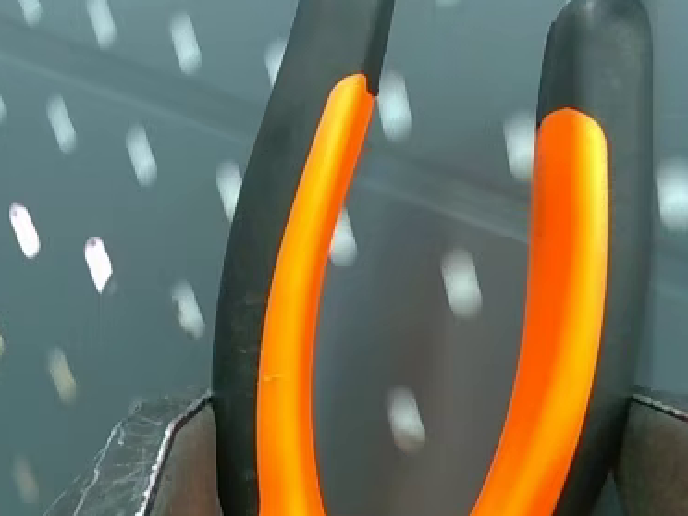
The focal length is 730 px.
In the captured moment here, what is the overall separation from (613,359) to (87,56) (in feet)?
0.437

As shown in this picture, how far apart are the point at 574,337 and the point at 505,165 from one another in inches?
2.03

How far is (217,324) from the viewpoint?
0.092 m

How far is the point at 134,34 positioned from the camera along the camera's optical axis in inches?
6.37

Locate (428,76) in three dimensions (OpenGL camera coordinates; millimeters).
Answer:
(15, 33, -136)

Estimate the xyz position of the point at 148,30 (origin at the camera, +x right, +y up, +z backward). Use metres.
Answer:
(-0.042, 0.048, -0.160)

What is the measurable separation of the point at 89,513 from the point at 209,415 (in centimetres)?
2.5

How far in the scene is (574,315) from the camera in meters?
0.084

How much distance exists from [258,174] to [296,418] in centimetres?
3.1

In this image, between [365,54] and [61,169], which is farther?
[61,169]

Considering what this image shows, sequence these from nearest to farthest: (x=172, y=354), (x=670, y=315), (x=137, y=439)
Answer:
(x=137, y=439) < (x=670, y=315) < (x=172, y=354)

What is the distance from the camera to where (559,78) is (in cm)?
9.2

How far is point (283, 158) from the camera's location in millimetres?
93

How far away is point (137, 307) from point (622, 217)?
10.2 cm

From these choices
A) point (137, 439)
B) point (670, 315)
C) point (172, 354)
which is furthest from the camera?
point (172, 354)

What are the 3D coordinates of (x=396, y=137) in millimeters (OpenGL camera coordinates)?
(10, 22, -137)

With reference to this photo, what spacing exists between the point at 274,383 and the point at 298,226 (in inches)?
0.77

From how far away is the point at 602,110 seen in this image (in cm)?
8.8

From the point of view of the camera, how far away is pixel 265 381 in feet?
0.289

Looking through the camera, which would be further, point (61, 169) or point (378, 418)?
point (61, 169)

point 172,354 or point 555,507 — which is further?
point 172,354

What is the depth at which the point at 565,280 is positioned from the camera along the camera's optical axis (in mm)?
85

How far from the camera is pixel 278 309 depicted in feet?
0.293
